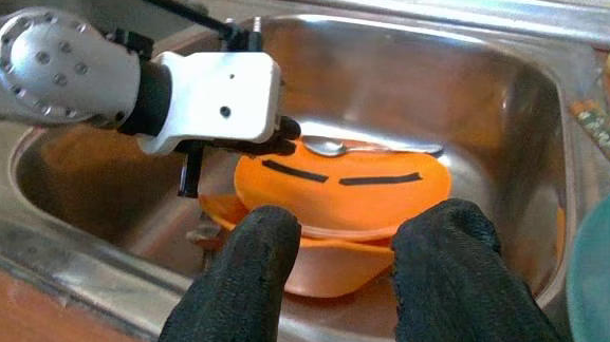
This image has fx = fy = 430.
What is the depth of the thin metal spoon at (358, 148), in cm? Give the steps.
Actual size ≈ 16.1 cm
Edge pixels: (303, 145), (440, 153)
Size in the image = √((440 − 303)² + (153 − 145)²) = 137 px
Distance from the camera = focal length × actual size ÷ size in the image = 430 × 16.1 ÷ 137 = 50.5 cm
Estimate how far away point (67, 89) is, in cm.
21.2
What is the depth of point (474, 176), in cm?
45.8
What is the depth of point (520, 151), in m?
0.39
